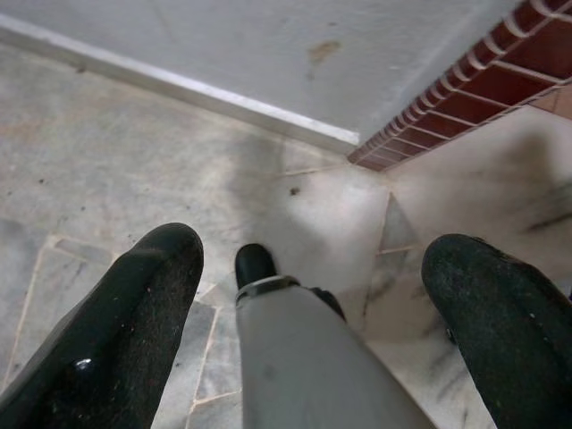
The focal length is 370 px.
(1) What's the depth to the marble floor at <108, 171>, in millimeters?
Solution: 648 mm from the camera.
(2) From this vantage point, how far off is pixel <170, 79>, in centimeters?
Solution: 57.1 cm, roughly.
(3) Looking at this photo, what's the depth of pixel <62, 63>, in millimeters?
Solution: 649 mm or so.
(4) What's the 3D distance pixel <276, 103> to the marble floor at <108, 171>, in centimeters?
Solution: The distance is about 33.3 cm.
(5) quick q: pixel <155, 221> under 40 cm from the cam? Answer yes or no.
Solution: no
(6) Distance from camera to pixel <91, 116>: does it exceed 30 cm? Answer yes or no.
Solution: yes
